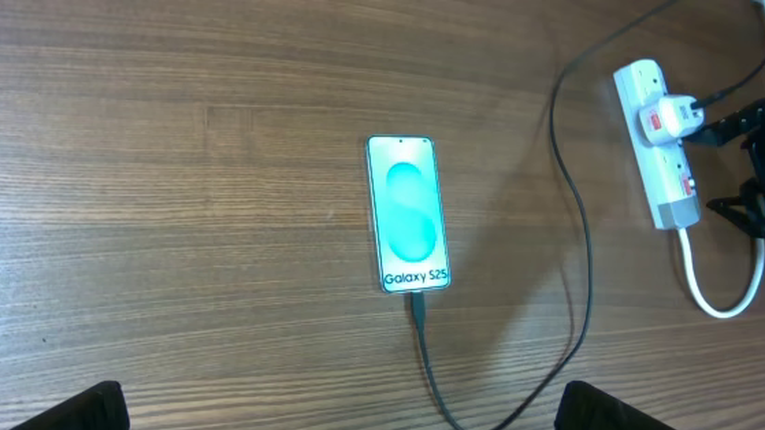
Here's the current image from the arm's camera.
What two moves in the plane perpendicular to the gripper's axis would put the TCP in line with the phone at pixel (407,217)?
The gripper should go 6 centimetres to the right and 8 centimetres down.
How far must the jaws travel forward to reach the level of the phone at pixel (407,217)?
31 centimetres.
